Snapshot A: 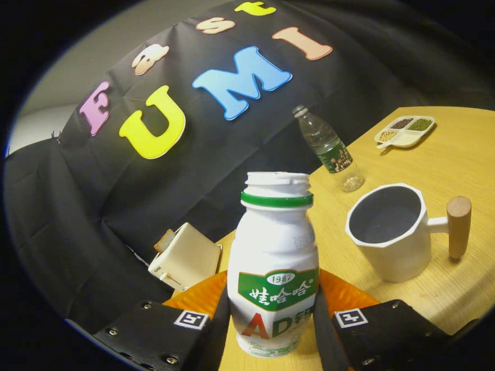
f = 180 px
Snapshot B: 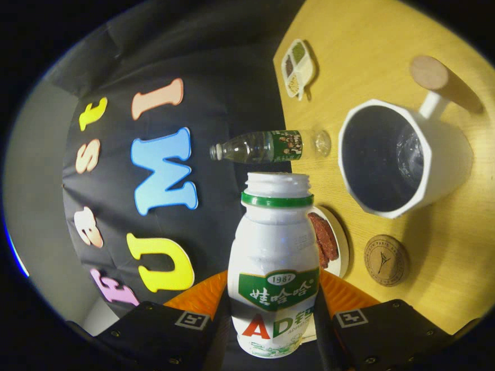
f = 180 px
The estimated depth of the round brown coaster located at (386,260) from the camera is 0.178 meters.
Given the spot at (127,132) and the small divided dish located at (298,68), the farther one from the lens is the spot at (127,132).
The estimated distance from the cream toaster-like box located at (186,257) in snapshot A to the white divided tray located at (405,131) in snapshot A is 0.697 meters.
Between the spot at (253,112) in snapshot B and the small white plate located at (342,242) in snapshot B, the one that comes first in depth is the small white plate located at (342,242) in snapshot B.
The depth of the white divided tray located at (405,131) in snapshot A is 0.350 meters.
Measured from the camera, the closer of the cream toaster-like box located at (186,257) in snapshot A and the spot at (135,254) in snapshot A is the cream toaster-like box located at (186,257) in snapshot A.
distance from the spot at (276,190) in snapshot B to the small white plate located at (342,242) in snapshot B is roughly 0.258 meters
